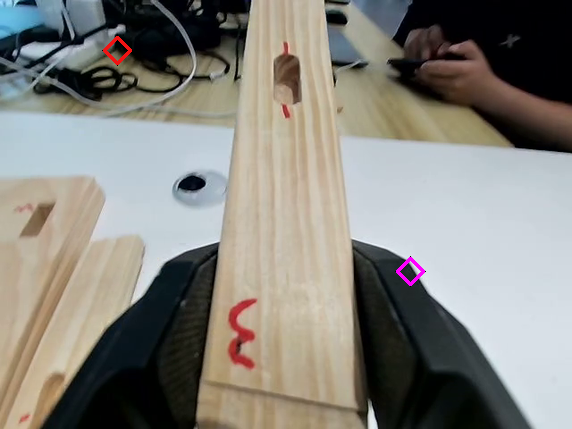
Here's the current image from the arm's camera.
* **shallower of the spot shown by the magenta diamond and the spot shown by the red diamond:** the spot shown by the magenta diamond
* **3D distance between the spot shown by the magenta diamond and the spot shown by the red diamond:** 68.3 cm
